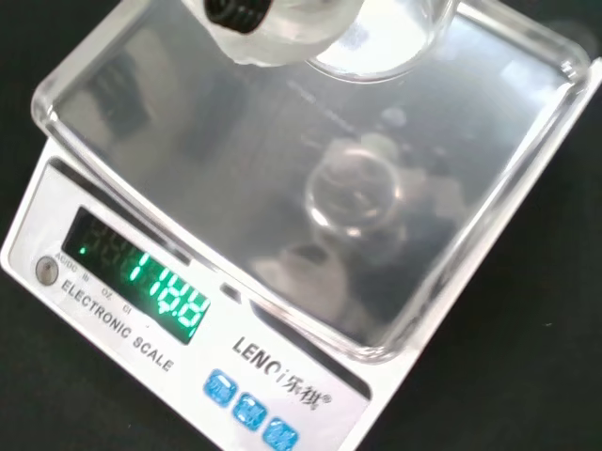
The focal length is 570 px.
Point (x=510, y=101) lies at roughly 9.5 inches from the camera.
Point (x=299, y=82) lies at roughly 9.8 inches from the camera.
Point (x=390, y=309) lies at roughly 8.5 inches from the camera.
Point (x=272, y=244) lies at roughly 8.9 inches from the camera.
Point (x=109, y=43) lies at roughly 9.9 inches from the camera.
